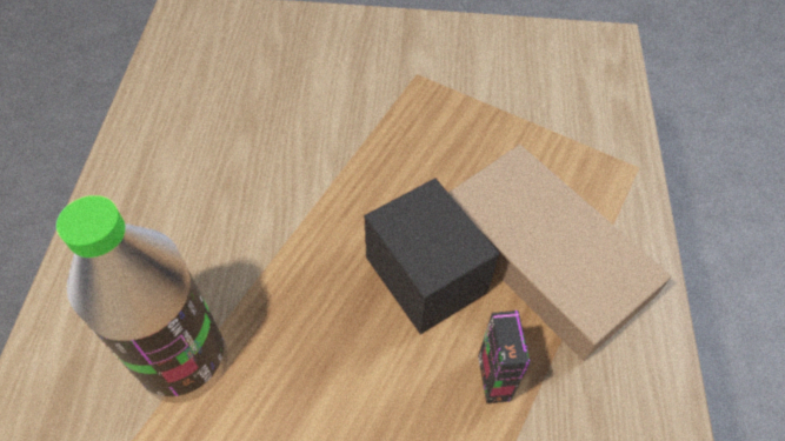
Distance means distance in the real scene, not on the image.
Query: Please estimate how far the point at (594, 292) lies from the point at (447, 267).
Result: roughly 12 cm
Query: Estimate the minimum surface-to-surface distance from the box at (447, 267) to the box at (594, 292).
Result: roughly 1 cm
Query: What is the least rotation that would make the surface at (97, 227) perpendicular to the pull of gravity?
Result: roughly 0 degrees
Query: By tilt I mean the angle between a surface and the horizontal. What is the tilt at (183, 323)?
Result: roughly 90 degrees
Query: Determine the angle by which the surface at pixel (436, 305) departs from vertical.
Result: roughly 0 degrees
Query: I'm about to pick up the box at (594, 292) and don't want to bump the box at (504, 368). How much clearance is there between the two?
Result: roughly 4 cm
